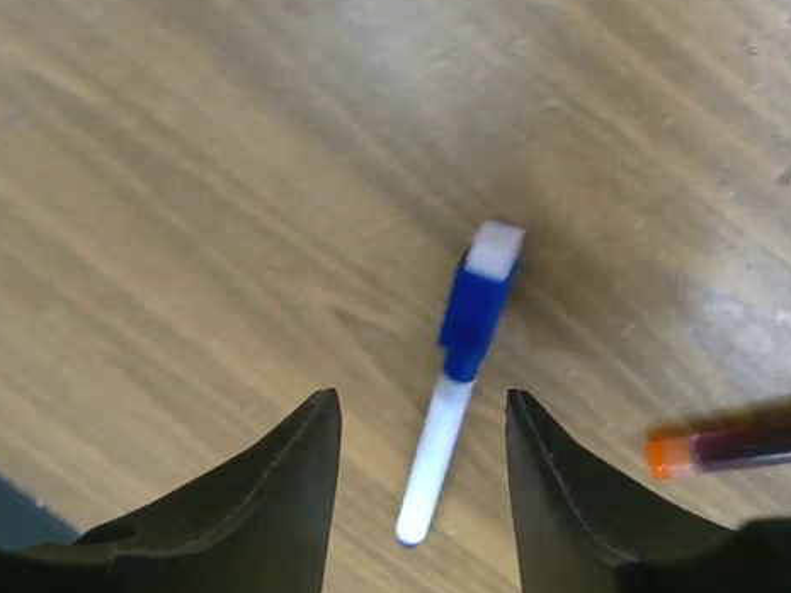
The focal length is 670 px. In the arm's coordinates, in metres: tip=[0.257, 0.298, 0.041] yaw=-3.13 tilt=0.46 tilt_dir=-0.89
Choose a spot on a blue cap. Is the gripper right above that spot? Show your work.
Blue cap: pixel (458, 352)
Spot straight below the gripper: (440, 371)
Gap right in the picture ≈ 0.005 m
Gap up in the picture ≈ 0.007 m
Picture right, in the arm's axes = (cos(yaw), sin(yaw)) = (cos(-3.13), sin(-3.13)) = (-1.000, -0.012)
Picture up, in the arm's axes = (-sin(yaw), cos(yaw)) = (0.012, -1.000)
Move = gap right × picture right + gap up × picture up = 0.005 × (-1.000, -0.012) + 0.007 × (0.012, -1.000) = (-0.005, -0.007) m
New position = tip + move = (0.257, 0.298) + (-0.005, -0.007) = (0.252, 0.291) m
Length of the move = √((-0.005)² + (-0.007)²) = 0.009 m
Lined up (within 0.02 m)? 0.009 < 0.02, so yes
